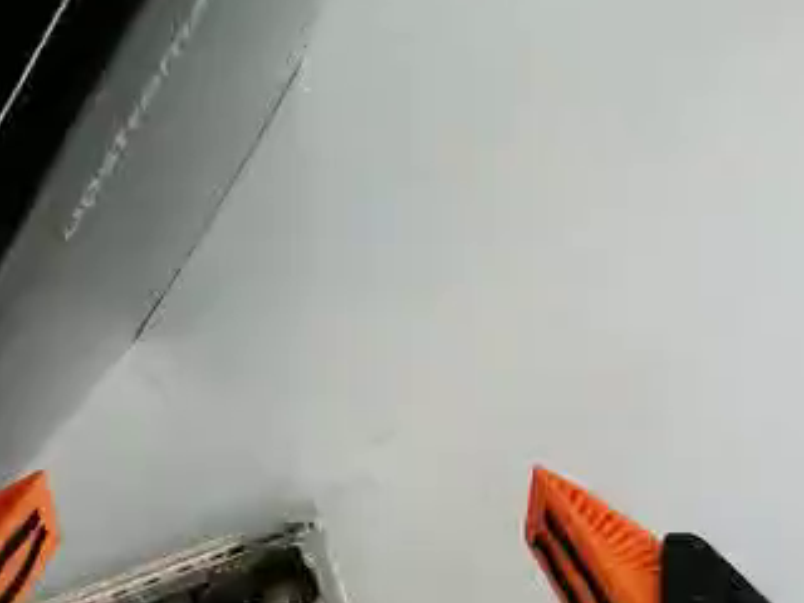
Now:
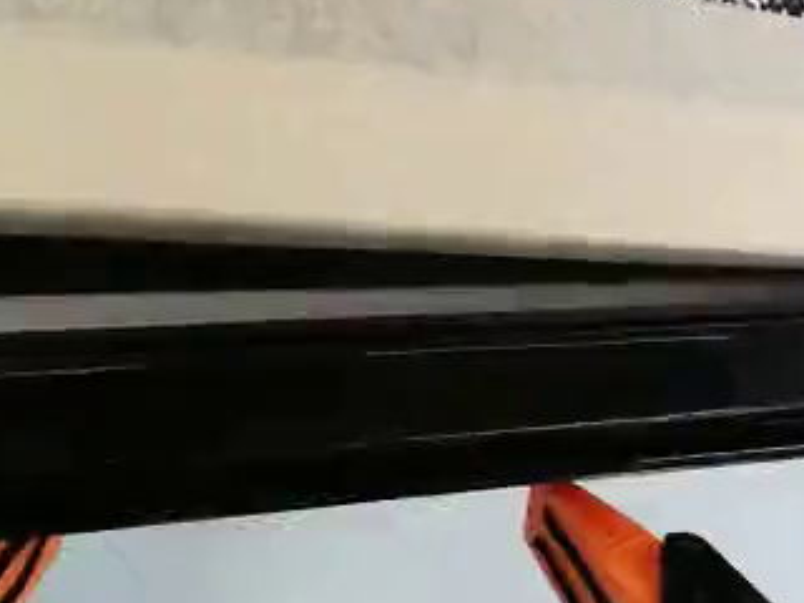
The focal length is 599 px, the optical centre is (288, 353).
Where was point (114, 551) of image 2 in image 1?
[126, 364]
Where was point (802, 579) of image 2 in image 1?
out of view
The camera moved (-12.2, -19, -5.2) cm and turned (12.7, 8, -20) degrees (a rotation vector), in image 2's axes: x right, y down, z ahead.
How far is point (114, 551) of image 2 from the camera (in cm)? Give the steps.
Same point in image 1: (126, 364)
Lens distortion: small
Without the rotation = (126, 364) rotated by (-12.7, -8, 20) degrees = (12, 425)
Disparity in y = 425 - 551 = -126 px
Pixels from centre = 425 - 353 = 72 px
Depth = (focal length · move down - pixels from centre · move ahead) / disparity = (599 · (-19) - 72 · (-5.2)) / (-126) = (-11381 - (-374.4)) / (-126) = -11006.6 / (-126) = 87.4 cm
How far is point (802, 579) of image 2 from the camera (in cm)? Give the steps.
Same point in image 1: out of view, so can't triangulate
Depth by eye ≈ 113.2 cm
